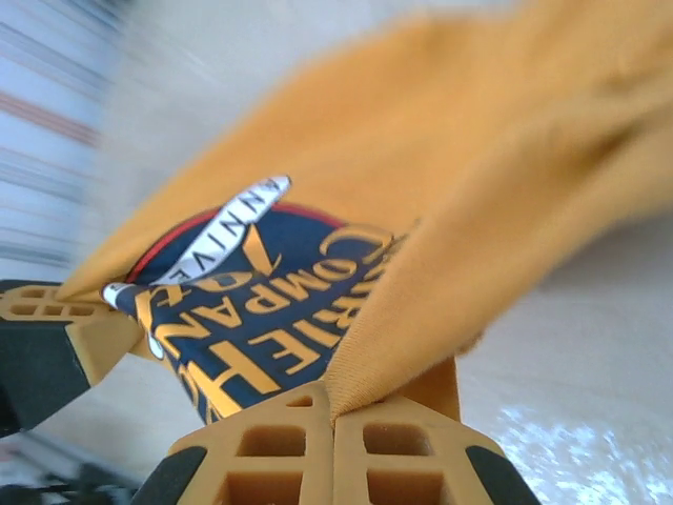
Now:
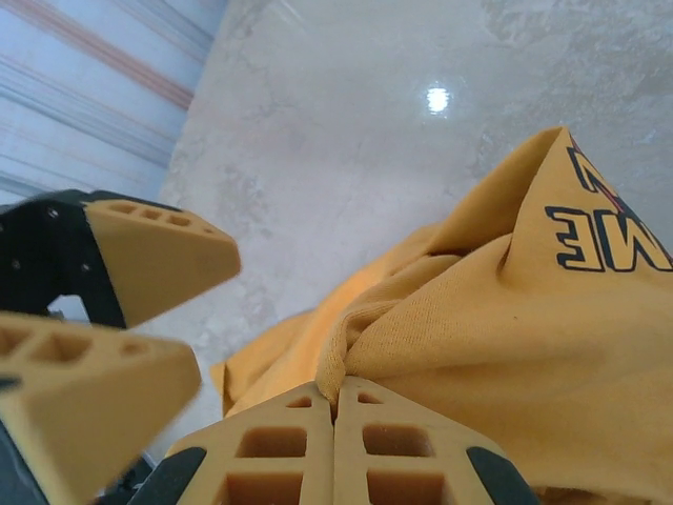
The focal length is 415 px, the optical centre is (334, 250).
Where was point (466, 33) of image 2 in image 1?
out of view
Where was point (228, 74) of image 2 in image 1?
[123, 96]
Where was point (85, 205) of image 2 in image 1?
moved
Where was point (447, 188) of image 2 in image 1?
hidden
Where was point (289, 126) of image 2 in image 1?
[184, 115]
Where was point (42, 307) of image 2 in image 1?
out of view
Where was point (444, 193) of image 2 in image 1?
hidden
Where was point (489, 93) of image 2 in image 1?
[331, 26]
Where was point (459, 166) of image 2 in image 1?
hidden
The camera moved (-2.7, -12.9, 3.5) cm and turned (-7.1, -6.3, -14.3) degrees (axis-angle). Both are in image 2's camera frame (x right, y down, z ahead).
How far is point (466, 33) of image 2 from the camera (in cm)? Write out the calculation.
Match in image 1: out of view, so can't triangulate
Depth by eye ≈ 36.9 cm
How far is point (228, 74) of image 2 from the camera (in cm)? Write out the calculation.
Match in image 1: (123, 96)
Lens distortion: small
Corrected for the turn = (123, 96) rotated by (7.1, 6.3, 14.3) degrees = (217, -1)
Shift in y = -1 - 74 = -75 px
Pixels from centre = -1 - 250 = -251 px
Depth = (focal length · move down - pixels from centre · move ahead) / shift = (415 · (-12.9) - (-251) · 3.5) / (-75) = (-5353.5 - (-878.5)) / (-75) = -4475 / (-75) = 59.7 cm
